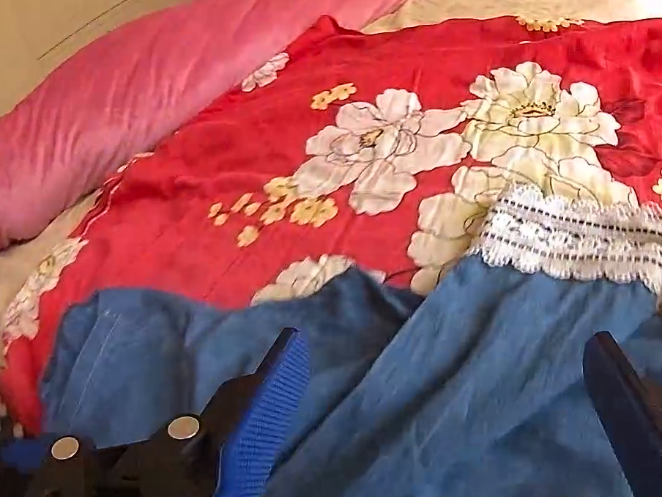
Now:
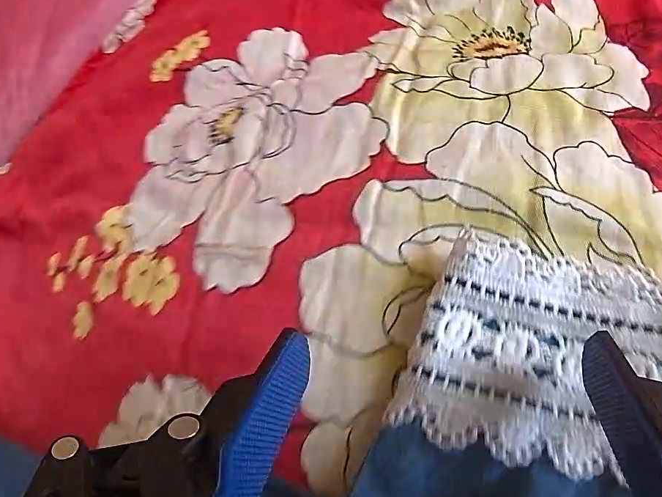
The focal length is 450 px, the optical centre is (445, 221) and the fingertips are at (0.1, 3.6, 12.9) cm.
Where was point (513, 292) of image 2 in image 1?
[530, 206]
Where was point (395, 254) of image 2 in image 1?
[472, 198]
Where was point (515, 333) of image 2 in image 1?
[530, 224]
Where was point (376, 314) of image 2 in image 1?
[460, 222]
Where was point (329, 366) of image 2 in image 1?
[432, 243]
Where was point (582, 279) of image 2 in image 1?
[565, 205]
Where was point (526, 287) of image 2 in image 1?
[537, 204]
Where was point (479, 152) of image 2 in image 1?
[519, 158]
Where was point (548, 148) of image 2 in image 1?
[556, 158]
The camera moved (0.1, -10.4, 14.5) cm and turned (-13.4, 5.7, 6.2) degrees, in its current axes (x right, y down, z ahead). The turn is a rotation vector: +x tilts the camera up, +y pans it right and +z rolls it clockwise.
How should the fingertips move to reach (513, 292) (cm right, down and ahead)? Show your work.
Same point in image 1: (530, 206)
Lens distortion: small
With the camera's turn undone = (530, 206) rotated by (13.4, -5.7, -6.2) degrees = (479, 92)
Shift in y = 92 − 292 = -200 px
Pixels from centre = 92 − 221 = -129 px
Depth = (focal length × move down − pixels from centre × move ahead) ÷ shift = (450 × (-10.4) − (-129) × 14.5) ÷ (-200) = (-4680 − (-1870.5)) ÷ (-200) = -2809.5 ÷ (-200) = 14.0 cm
Right of the camera = (x − centre x) × depth ÷ focal length = (513 − 445) × 14.0 ÷ 450 = 2.1 cm
Down from the camera = (y − centre y) × depth ÷ focal length = (292 − 221) × 14.0 ÷ 450 = 2.2 cm
From the fingertips = (right, down, depth) − fingertips = (2.1, 2.2, 14.0) − (0.1, 3.6, 12.9) = (2.0, -1.4, 1.1) cm
Is that point where the fingertips would close? maybe
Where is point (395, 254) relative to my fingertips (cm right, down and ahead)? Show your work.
Same point in image 1: (472, 198)
Lens distortion: small
With the camera's turn undone = (472, 198) rotated by (13.4, -5.7, -6.2) degrees = (419, 89)
Shift in y = 89 − 254 = -165 px
Pixels from centre = 89 − 221 = -132 px
Depth = (focal length × move down − pixels from centre × move ahead) ÷ shift = (450 × (-10.4) − (-132) × 14.5) ÷ (-165) = (-4680 − (-1914)) ÷ (-165) = -2766 ÷ (-165) = 16.8 cm
Right of the camera = (x − centre x) × depth ÷ focal length = (395 − 445) × 16.8 ÷ 450 = -1.9 cm
Down from the camera = (y − centre y) × depth ÷ focal length = (254 − 221) × 16.8 ÷ 450 = 1.2 cm
From the fingertips = (right, down, depth) − fingertips = (-1.9, 1.2, 16.8) − (0.1, 3.6, 12.9) = (-2.0, -2.4, 3.9) cm
Is that point where the fingertips would close? no
